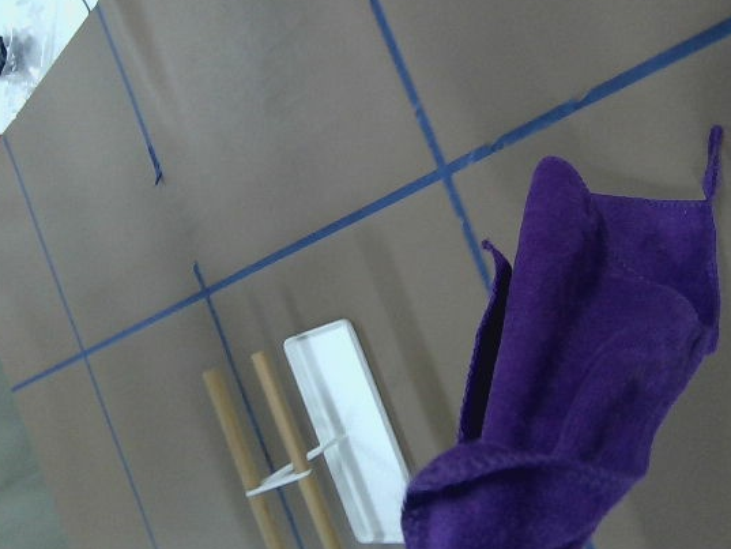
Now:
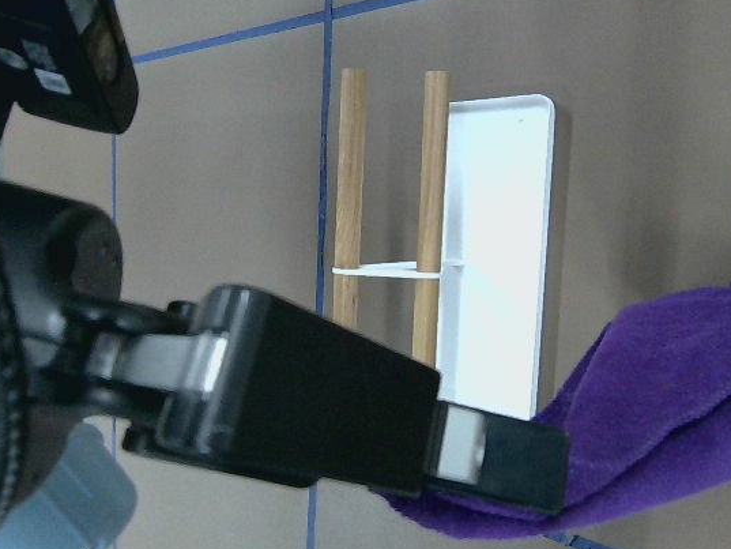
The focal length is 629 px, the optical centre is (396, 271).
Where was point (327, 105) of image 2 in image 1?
[229, 351]
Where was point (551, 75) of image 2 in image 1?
[340, 304]
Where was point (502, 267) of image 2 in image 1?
[368, 431]
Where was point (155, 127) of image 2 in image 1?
[129, 392]
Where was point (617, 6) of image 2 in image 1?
[354, 257]
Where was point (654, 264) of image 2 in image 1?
[440, 406]
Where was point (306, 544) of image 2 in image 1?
out of view
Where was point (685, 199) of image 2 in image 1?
[437, 362]
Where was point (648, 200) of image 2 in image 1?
[420, 368]
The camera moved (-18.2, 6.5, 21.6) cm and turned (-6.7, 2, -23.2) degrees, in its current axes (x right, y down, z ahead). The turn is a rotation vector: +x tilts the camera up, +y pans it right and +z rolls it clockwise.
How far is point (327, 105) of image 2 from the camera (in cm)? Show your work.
Same point in image 1: (229, 351)
Lens distortion: small
With the camera's turn undone = (229, 351) rotated by (6.7, -2, 23.2) degrees = (203, 202)
Parallax in x = 203 - 327 = -124 px
Pixels from centre = 203 - 396 = -193 px
Depth = (focal length * move right - pixels from centre * move ahead) / parallax = (629 * (-18.2) - (-193) * 21.6) / (-124) = (-11447.8 - (-4168.8)) / (-124) = -7279 / (-124) = 58.7 cm
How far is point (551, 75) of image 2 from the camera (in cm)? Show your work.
Same point in image 1: (340, 304)
Lens distortion: small
With the camera's turn undone = (340, 304) rotated by (6.7, -2, 23.2) degrees = (324, 203)
Parallax in x = 324 - 551 = -227 px
Pixels from centre = 324 - 396 = -72 px
Depth = (focal length * move right - pixels from centre * move ahead) / parallax = (629 * (-18.2) - (-72) * 21.6) / (-227) = (-11447.8 - (-1555.2)) / (-227) = -9892.6 / (-227) = 43.6 cm
